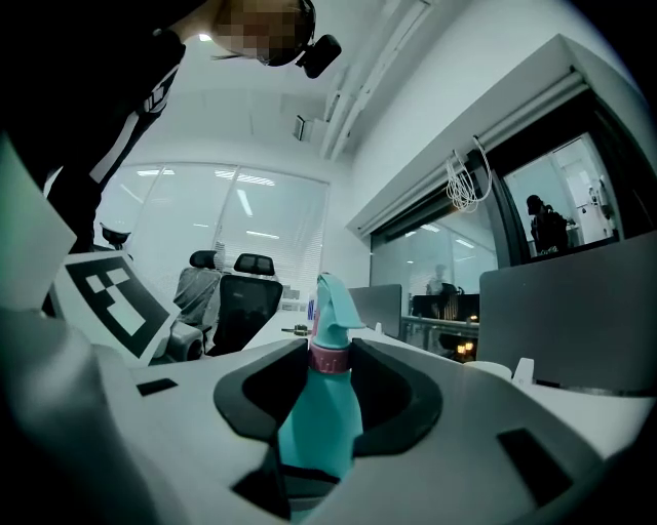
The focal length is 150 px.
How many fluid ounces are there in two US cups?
16 fluid ounces
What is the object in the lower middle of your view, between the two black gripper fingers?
A teal spray bottle
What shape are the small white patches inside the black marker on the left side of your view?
Rectangular
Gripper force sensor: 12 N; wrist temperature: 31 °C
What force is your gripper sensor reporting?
12 N
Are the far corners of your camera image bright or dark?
Dark
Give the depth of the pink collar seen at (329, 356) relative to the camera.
9 centimetres.
